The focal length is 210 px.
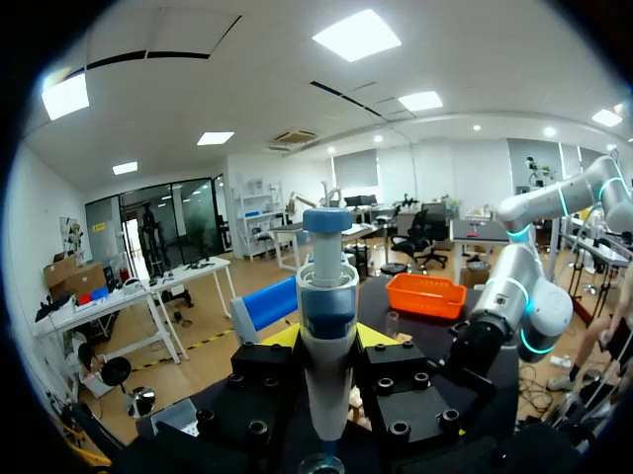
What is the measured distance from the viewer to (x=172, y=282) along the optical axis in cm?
132.3

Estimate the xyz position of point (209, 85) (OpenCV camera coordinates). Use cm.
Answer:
(-126.0, -173.6, 147.0)

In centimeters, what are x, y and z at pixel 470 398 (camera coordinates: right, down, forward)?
(31.9, 33.7, 29.2)

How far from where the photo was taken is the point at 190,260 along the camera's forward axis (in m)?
4.86

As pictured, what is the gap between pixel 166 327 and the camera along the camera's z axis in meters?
1.93

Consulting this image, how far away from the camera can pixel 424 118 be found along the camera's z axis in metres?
2.99

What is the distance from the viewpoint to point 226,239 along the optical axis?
564.1 cm

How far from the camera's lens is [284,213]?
17.193 ft

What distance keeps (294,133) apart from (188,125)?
209.0 cm

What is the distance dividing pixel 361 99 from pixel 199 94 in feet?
7.18

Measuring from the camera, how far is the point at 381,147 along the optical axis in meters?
5.22

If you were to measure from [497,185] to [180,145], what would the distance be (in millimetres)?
6749

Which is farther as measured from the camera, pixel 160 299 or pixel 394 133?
pixel 394 133

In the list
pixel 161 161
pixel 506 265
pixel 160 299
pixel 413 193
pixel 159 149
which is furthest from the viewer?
pixel 413 193

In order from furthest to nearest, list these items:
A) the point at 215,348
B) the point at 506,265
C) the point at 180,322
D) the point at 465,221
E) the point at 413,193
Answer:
the point at 413,193 → the point at 465,221 → the point at 180,322 → the point at 215,348 → the point at 506,265

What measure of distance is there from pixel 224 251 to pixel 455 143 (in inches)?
269.58

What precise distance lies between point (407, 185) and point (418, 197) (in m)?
0.45

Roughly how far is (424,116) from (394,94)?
114.6 centimetres

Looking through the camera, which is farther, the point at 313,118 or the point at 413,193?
the point at 413,193

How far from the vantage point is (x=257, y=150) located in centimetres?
452.1

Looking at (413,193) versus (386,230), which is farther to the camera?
(413,193)

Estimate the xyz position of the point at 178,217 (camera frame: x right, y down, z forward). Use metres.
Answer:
(-3.951, -0.791, 4.547)

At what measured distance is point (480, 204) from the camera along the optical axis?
3.95 metres
